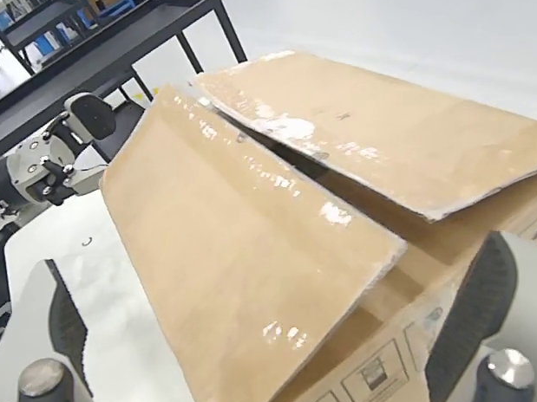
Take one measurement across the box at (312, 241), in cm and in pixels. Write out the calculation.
True size ≈ 23.4 cm
Endpoints: (186, 381), (445, 94)
Size in the image = √((445 − 186)² + (381 − 94)²) = 387 px
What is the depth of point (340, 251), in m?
0.187
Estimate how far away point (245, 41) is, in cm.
271.0
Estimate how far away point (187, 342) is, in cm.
22.2
